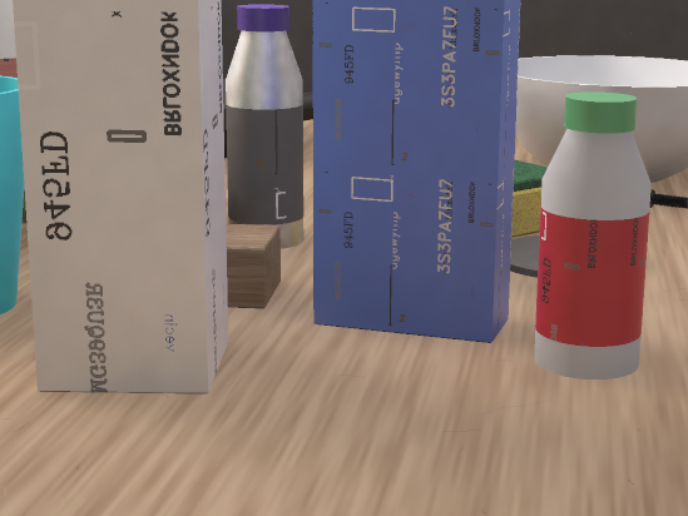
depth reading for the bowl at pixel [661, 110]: 88.2 centimeters
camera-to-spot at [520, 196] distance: 78.6 centimeters
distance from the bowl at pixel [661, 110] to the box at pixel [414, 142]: 35.0 centimeters
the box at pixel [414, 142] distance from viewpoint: 58.9 centimeters
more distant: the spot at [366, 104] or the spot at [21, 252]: the spot at [21, 252]
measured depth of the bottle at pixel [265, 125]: 74.4 centimeters
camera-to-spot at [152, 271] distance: 52.6 centimeters
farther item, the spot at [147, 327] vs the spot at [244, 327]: the spot at [244, 327]
